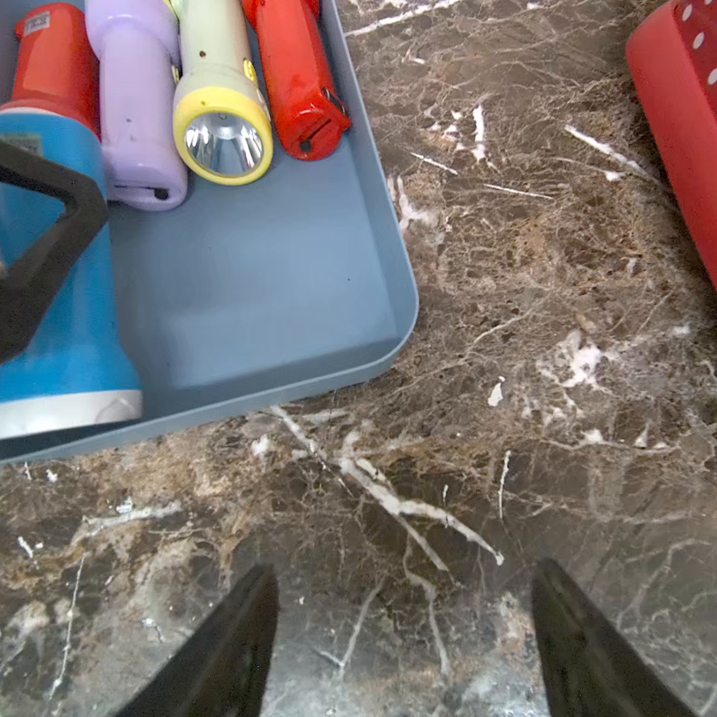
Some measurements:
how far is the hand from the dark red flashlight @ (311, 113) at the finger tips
~0.203 m

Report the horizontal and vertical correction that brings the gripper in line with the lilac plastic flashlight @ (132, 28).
0.144 m to the left; 0.137 m up

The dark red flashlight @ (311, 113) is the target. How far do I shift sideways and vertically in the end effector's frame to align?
0.049 m to the left; 0.100 m up

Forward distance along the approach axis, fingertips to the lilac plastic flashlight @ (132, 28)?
~0.195 m

